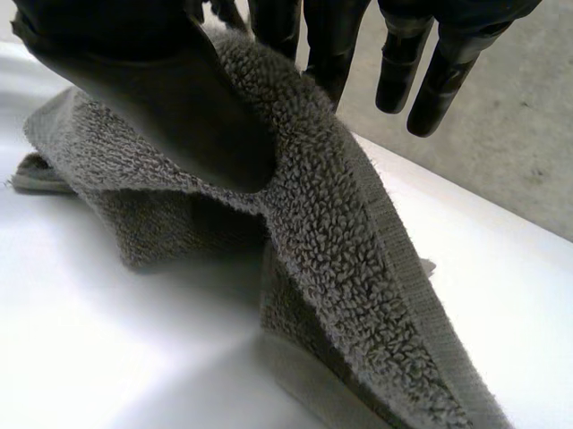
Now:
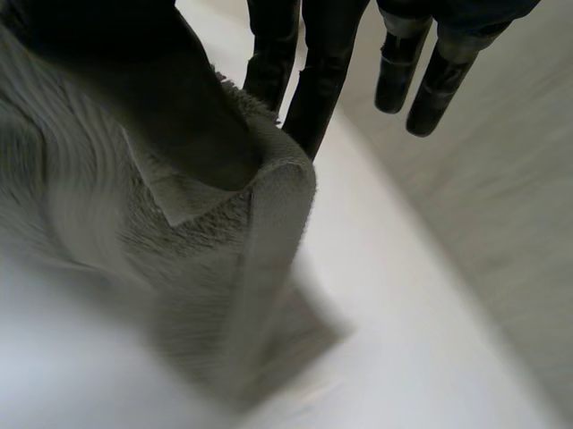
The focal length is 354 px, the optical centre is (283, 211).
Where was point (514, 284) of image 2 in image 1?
[560, 193]
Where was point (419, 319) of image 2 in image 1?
[511, 254]
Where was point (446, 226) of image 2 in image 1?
[468, 171]
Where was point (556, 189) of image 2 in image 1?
[557, 93]
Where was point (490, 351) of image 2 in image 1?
out of view
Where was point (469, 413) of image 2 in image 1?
out of view
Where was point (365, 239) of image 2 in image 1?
[419, 205]
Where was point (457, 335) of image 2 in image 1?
[546, 256]
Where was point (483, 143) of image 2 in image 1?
[467, 83]
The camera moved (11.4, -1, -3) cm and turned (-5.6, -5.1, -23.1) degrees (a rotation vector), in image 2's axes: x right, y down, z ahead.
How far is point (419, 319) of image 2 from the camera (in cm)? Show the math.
Match in image 1: (511, 254)
Lens distortion: small
Corrected for the turn = (511, 254) rotated by (5.6, 5.1, 23.1) degrees = (522, 317)
Parallax in x = 522 - 419 = 103 px
Pixels from centre = 522 - 283 = 239 px
Depth = (focal length * move right - pixels from centre * move ahead) / parallax = (354 * 11.4 - 239 * (-3)) / 103 = (4035.6 - (-717)) / 103 = 4752.6 / 103 = 46.1 cm
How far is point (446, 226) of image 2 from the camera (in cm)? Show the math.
Match in image 1: (468, 171)
Lens distortion: small
Corrected for the turn = (468, 171) rotated by (5.6, 5.1, 23.1) degrees = (519, 221)
Parallax in x = 519 - 446 = 73 px
Pixels from centre = 519 - 283 = 236 px
Depth = (focal length * move right - pixels from centre * move ahead) / parallax = (354 * 11.4 - 236 * (-3)) / 73 = (4035.6 - (-708)) / 73 = 4743.6 / 73 = 65.0 cm
